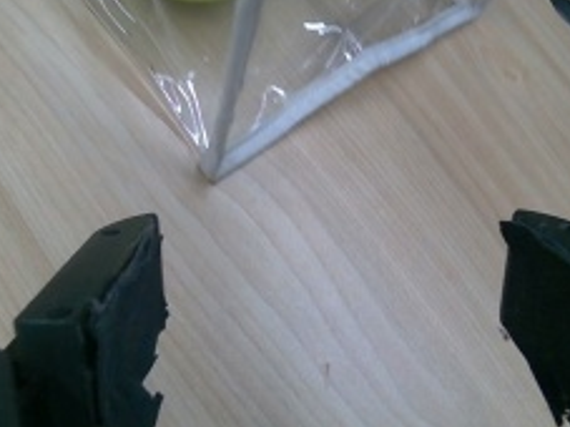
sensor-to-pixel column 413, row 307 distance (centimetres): 24.3
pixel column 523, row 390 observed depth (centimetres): 24.7
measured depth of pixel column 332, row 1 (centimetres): 28.7
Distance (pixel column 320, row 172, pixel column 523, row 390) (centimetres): 13.6
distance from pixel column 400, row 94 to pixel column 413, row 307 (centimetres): 11.0
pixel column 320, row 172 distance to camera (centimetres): 25.1
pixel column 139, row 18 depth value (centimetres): 24.7
